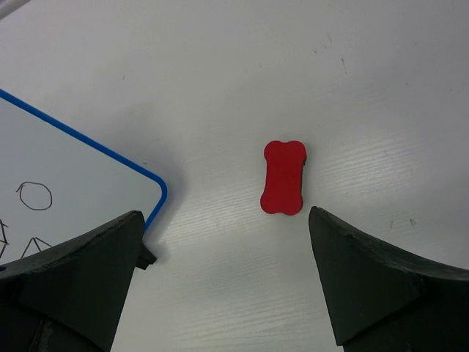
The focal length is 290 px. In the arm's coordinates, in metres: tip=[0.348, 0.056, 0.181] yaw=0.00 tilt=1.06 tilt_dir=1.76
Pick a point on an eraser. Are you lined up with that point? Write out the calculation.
Eraser: at (286, 158)
Where the gripper would land, going straight down: (282, 219)
Gap right in the image ≈ 0.010 m
Gap up in the image ≈ 0.058 m
Image right, in the arm's axes = (cos(yaw), sin(yaw)) = (cos(0.00), sin(0.00)) = (1.000, 0.000)
Image up, in the arm's axes = (-sin(yaw), cos(yaw)) = (0.000, 1.000)
Move = gap right * image right + gap up * image up = 0.010 * (1.000, 0.000) + 0.058 * (0.000, 1.000) = (0.010, 0.058) m
Goal = tip + move = (0.348, 0.056) + (0.010, 0.058) = (0.358, 0.114) m
Length of the move = sqrt(0.010^2 + 0.058^2) = 0.059 m
Lined up (within 0.02 m)? 0.059 >= 0.02, so no
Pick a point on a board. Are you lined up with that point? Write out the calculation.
Board: at (66, 185)
Where the gripper would land, going straight down: (282, 219)
Gap right in the image ≈ -0.204 m
Gap up in the image ≈ 0.036 m
Image right, in the arm's axes = (cos(yaw), sin(yaw)) = (cos(0.00), sin(0.00)) = (1.000, 0.000)
Image up, in the arm's axes = (-sin(yaw), cos(yaw)) = (0.000, 1.000)
Move = gap right * image right + gap up * image up = -0.204 * (1.000, 0.000) + 0.036 * (0.000, 1.000) = (-0.204, 0.036) m
Goal = tip + move = (0.348, 0.056) + (-0.204, 0.036) = (0.144, 0.092) m
Length of the move = sqrt((-0.204)^2 + 0.036^2) = 0.207 m
Lined up (within 0.02 m)? 0.207 >= 0.02, so no
